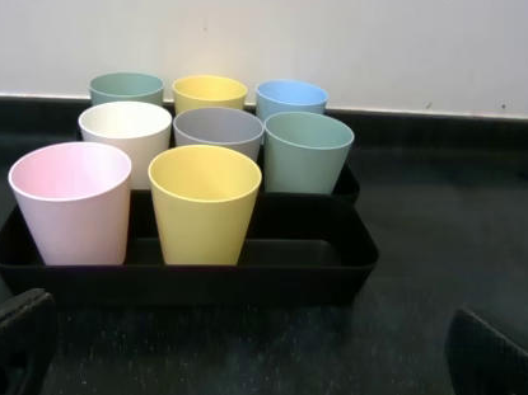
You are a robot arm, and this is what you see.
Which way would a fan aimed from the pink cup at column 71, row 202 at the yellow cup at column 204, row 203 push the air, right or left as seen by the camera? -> Right
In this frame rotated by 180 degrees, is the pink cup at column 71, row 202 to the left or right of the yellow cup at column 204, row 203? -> Right
